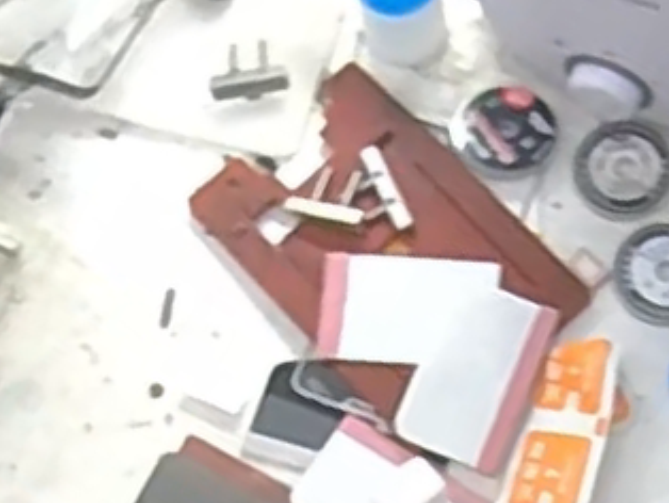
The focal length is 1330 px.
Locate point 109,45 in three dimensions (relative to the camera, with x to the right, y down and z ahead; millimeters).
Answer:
(-105, -96, 648)

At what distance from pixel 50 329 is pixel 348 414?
14.8 centimetres

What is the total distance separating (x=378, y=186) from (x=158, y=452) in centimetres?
15.7

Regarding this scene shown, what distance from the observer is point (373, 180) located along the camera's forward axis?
623mm

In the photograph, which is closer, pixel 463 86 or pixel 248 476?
pixel 248 476

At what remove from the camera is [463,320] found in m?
0.597

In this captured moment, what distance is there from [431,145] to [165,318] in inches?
5.89

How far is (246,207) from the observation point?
64.8 centimetres

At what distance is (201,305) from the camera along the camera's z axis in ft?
2.088

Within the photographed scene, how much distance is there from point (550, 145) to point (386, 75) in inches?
3.63

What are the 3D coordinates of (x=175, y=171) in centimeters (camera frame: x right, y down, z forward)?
(-7.6, -3.8, 65.9)

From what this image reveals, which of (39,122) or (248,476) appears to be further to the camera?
(39,122)

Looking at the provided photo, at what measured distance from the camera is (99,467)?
24.37 inches

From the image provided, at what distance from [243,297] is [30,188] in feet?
0.406

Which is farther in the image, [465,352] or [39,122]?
[39,122]

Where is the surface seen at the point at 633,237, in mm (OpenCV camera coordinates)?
(139, -7, 611)

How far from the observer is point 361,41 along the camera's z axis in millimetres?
671

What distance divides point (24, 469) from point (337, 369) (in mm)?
150

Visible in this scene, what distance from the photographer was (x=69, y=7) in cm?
66.7

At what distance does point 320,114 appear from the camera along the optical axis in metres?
0.657

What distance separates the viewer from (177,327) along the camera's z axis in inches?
25.02
